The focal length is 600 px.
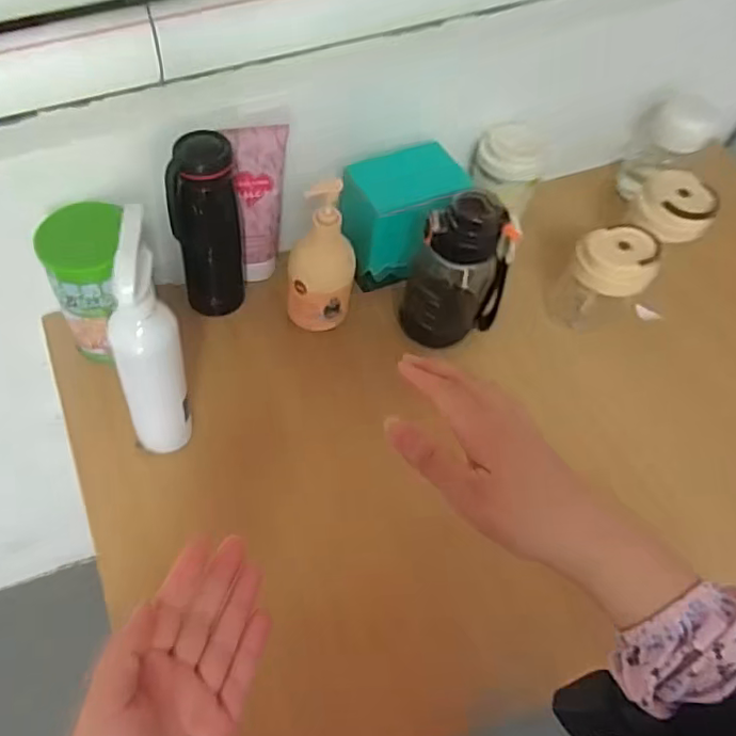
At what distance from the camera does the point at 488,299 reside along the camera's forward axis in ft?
2.384

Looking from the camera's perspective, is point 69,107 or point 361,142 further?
point 361,142

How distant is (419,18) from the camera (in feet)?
2.514

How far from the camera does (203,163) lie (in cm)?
60.7

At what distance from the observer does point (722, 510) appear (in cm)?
68.3

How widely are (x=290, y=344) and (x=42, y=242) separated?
1.044 feet

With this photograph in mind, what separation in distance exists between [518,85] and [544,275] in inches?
8.66

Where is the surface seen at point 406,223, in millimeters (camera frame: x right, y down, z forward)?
(33, -158, 751)

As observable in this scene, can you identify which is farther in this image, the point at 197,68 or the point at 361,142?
the point at 361,142

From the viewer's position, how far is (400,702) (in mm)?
513

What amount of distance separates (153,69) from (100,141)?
87 millimetres

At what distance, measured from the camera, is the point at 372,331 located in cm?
79.5

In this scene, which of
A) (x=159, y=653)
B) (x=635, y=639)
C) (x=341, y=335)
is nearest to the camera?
(x=159, y=653)

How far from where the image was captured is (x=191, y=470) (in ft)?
2.040

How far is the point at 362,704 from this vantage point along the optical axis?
50.7cm

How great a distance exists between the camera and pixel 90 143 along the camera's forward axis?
61.4 cm

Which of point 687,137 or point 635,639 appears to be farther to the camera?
point 687,137

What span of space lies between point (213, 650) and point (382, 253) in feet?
1.815

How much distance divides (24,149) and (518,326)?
0.581 m

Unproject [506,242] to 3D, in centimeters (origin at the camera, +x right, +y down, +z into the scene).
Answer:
(12.6, -11.8, 67.4)

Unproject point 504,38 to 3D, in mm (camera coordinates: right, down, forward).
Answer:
(134, -355, 786)

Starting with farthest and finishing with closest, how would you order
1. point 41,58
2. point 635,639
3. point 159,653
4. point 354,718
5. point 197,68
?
point 197,68 > point 41,58 > point 354,718 > point 635,639 > point 159,653

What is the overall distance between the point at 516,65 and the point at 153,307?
1.783ft
